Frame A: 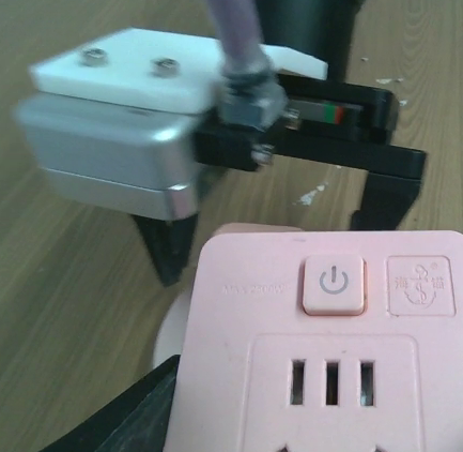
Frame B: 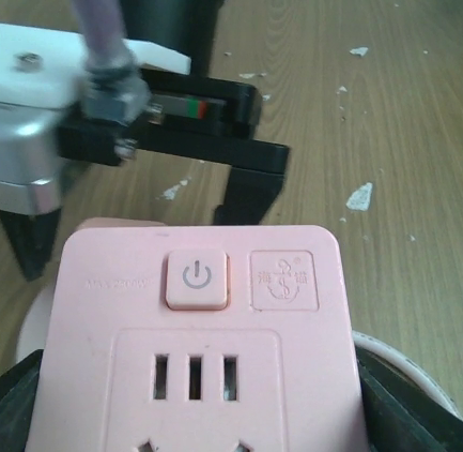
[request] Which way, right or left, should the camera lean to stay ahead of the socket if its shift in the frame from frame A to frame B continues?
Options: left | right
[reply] left
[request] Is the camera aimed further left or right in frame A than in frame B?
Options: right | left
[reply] left
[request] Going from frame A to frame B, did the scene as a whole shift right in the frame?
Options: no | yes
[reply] no
